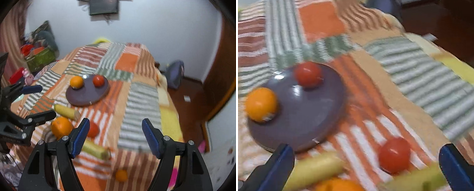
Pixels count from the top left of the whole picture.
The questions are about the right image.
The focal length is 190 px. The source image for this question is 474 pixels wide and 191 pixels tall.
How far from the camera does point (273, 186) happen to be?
78 millimetres

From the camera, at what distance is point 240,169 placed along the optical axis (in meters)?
0.24

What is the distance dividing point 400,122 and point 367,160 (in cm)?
7.7

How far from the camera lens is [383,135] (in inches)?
10.33

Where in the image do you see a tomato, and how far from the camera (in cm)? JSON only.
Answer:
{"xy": [307, 73], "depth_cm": 32.4}

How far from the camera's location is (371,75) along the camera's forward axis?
1.136ft

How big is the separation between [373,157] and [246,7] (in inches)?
24.41

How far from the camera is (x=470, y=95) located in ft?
0.93

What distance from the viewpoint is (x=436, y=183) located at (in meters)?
0.18

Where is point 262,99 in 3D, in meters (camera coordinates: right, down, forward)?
(-0.156, 0.007, 0.288)

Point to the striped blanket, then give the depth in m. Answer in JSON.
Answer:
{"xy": [422, 92], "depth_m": 0.318}

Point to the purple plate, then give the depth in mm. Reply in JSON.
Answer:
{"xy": [317, 116], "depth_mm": 306}

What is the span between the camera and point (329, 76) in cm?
34.9

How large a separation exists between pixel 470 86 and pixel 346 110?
0.22 meters

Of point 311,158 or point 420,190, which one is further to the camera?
point 311,158

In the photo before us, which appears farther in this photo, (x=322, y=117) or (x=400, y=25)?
(x=400, y=25)

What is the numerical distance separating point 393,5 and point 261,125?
4.469ft

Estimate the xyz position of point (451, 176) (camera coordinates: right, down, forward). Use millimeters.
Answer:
(50, 44, 85)

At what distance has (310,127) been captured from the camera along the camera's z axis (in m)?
0.29

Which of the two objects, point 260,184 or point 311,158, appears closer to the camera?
point 260,184
